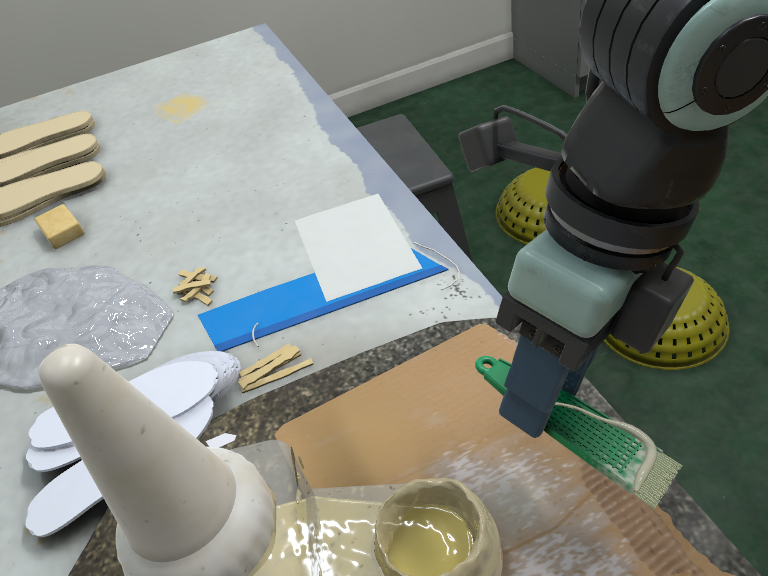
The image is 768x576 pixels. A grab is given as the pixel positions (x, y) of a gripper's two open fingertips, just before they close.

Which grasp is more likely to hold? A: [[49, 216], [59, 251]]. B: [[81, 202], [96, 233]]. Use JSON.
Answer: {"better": "A", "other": "misses"}

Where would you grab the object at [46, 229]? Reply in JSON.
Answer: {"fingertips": [[38, 242], [84, 218]]}

